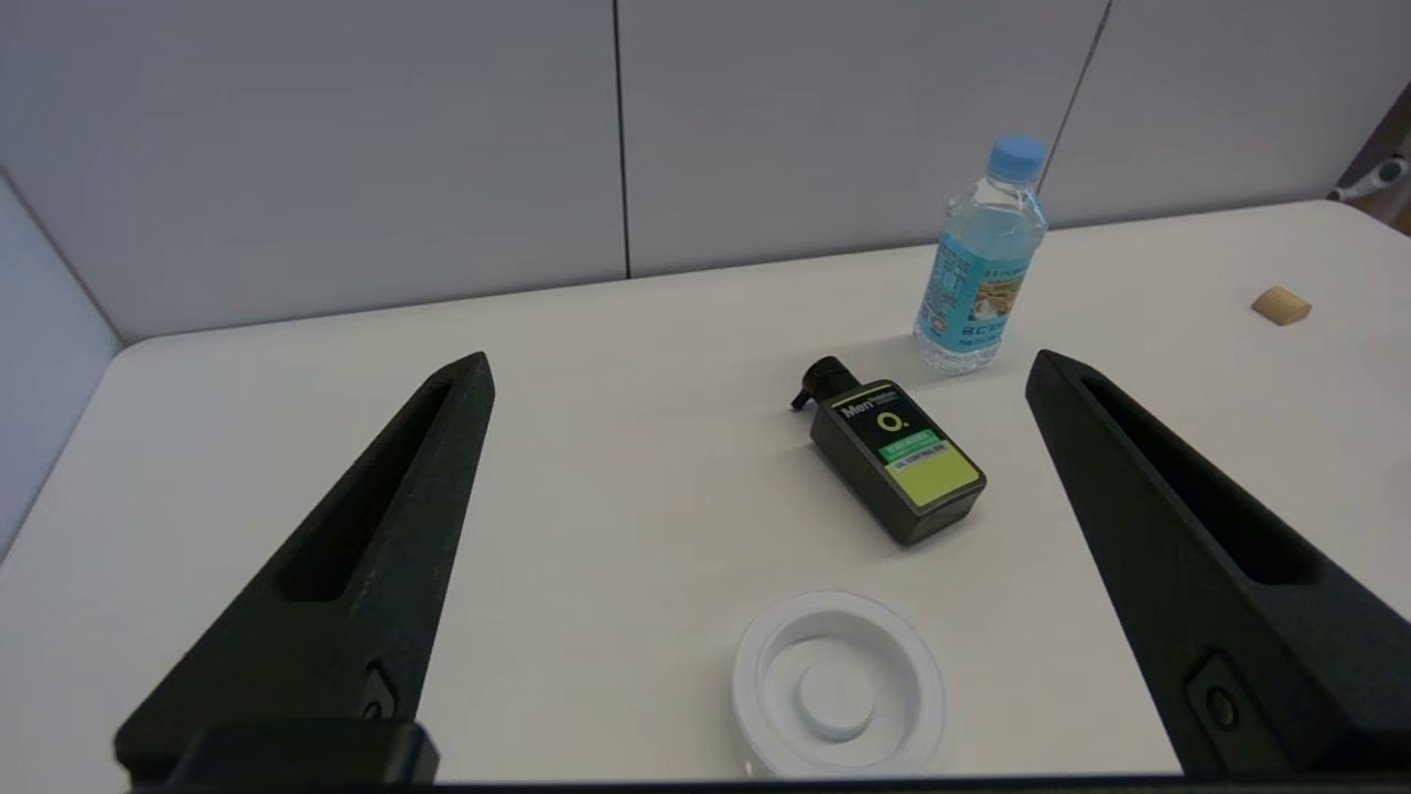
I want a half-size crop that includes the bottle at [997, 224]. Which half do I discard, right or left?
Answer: left
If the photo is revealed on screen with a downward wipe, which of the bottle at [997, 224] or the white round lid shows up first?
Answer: the bottle
